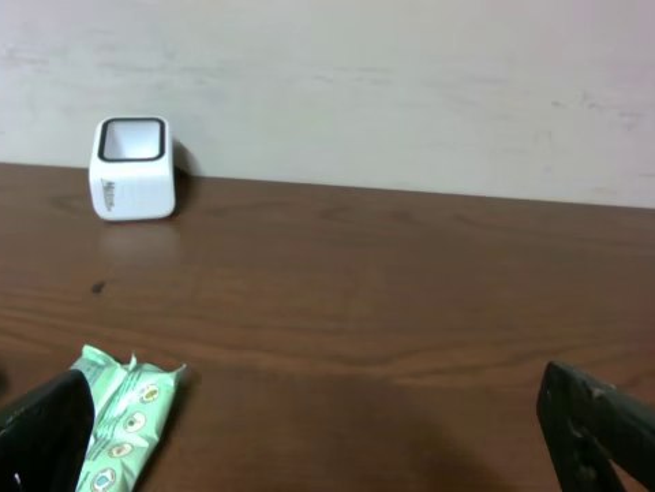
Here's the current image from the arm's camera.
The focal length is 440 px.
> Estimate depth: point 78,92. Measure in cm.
Roughly 56.3 cm.
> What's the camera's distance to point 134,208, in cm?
I'd estimate 48.2 cm.
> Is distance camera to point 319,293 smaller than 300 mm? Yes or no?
No.
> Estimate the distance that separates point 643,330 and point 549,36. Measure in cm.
Around 33.8 cm, point to point.
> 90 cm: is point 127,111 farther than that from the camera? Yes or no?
No.
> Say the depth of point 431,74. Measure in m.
Depth: 0.542 m.
